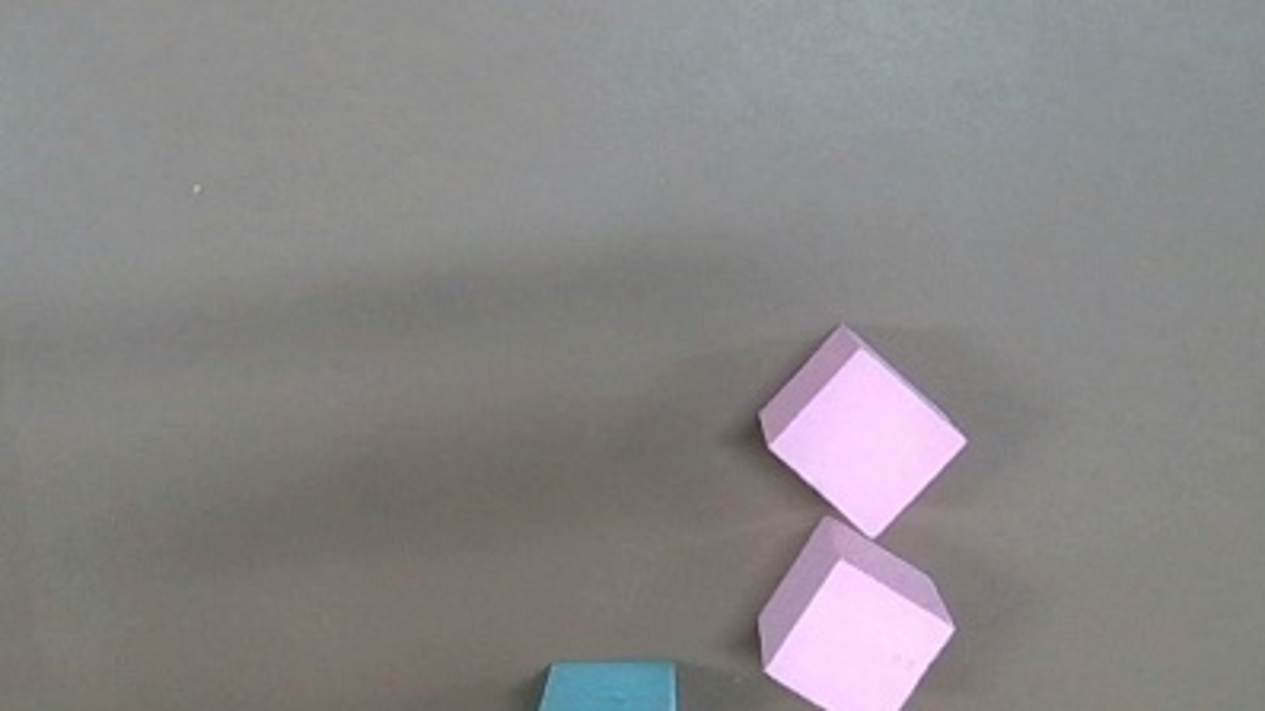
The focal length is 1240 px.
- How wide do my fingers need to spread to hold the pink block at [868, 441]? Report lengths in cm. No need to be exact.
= 7
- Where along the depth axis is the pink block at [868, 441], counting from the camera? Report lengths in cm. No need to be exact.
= 52
